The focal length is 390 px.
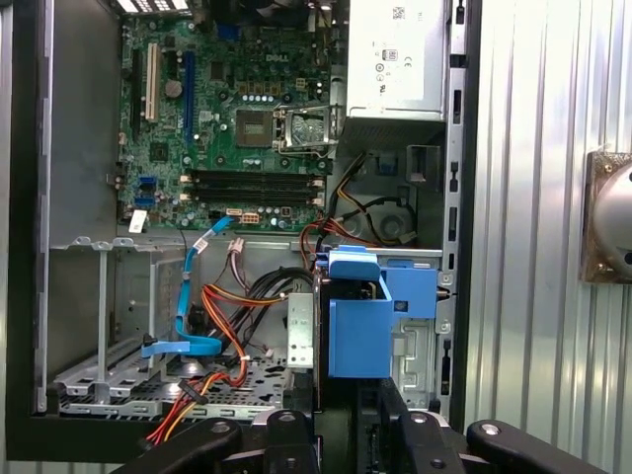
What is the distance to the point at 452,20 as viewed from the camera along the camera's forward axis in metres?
0.30

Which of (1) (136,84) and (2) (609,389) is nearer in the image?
(1) (136,84)

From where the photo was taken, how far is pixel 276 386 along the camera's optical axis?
0.37 m

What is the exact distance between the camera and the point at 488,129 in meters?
0.47

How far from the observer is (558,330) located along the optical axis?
476 mm

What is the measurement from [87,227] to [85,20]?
0.20m

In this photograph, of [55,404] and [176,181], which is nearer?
[55,404]

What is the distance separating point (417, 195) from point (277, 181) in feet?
0.54

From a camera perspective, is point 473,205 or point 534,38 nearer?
point 473,205

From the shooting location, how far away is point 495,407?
1.568 feet

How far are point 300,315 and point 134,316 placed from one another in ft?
0.84

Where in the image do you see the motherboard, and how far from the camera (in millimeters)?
(238,110), 445 millimeters

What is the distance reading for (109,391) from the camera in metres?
0.32

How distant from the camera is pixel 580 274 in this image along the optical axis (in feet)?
1.55

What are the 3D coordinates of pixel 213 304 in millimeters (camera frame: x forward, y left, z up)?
(399, 105, -64)

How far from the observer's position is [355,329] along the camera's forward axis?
0.407 ft

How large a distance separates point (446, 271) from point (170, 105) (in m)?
0.35

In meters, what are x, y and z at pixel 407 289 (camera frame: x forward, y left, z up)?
(0.301, -0.070, -0.037)
